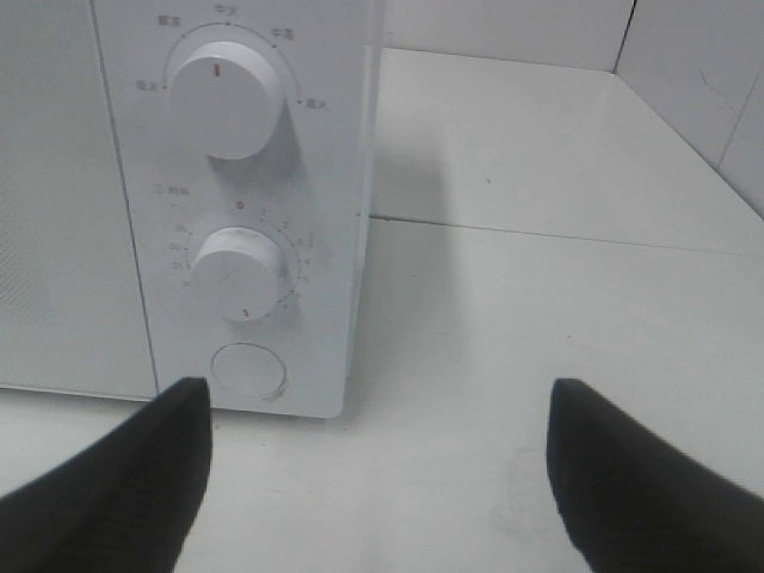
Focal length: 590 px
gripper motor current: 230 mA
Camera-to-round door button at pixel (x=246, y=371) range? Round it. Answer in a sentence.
The round door button at pixel (x=246, y=371) is at a depth of 29 cm.

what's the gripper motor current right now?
the gripper motor current is 230 mA.

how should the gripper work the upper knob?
grip its rim and twist gently

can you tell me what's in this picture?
a silvery-white microwave with two round dials and a round button sits on a pale surface, with two dark gripper fingers in the foreground.

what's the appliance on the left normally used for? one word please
heating

